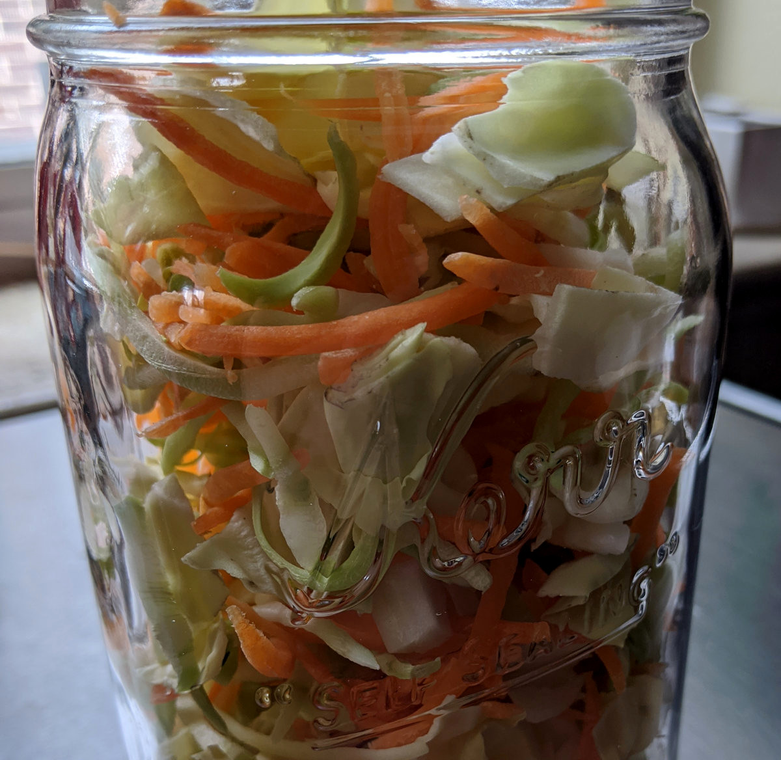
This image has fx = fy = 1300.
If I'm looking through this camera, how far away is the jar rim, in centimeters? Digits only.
17.2

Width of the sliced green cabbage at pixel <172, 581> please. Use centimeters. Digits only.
1.1

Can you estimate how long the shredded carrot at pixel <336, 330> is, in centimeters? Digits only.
4.0

